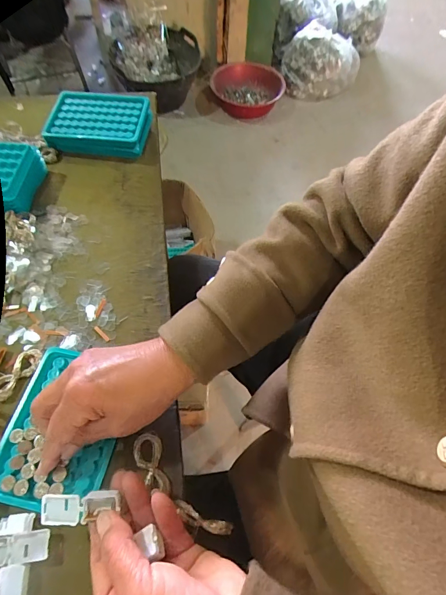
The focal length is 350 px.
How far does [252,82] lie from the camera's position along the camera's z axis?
5.825 ft

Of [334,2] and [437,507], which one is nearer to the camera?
[437,507]

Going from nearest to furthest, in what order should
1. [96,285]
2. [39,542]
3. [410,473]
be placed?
[410,473], [39,542], [96,285]

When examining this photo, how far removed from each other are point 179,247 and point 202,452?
0.613 m

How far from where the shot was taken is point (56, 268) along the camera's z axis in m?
0.388

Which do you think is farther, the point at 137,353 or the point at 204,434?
the point at 204,434

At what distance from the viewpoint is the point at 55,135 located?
0.459 m

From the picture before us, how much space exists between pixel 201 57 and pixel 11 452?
1.961m

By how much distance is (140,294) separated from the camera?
0.381 meters

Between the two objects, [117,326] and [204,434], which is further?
[204,434]

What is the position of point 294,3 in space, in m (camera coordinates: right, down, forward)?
(0.354, -1.464, 1.726)

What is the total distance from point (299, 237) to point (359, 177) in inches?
2.54

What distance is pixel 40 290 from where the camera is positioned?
37.0cm

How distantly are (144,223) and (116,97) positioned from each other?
0.205 meters

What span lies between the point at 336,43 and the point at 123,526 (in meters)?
2.033

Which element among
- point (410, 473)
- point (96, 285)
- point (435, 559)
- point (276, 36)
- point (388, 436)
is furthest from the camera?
point (276, 36)

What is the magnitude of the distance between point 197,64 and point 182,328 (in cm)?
195.0

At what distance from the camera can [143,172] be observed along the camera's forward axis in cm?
46.8

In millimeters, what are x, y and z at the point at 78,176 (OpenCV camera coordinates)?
(-193, -161, 462)

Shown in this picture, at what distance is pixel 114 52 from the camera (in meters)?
1.449

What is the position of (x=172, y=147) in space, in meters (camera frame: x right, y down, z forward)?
(-0.213, -0.634, 1.470)

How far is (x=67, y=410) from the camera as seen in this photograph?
0.813ft

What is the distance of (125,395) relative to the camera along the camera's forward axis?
0.838ft
